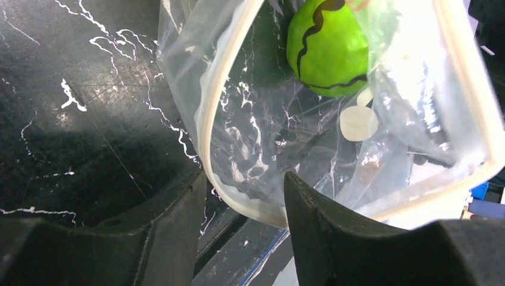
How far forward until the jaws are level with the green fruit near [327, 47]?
3.3 in
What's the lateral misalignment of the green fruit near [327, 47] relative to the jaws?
right: 2.3 in
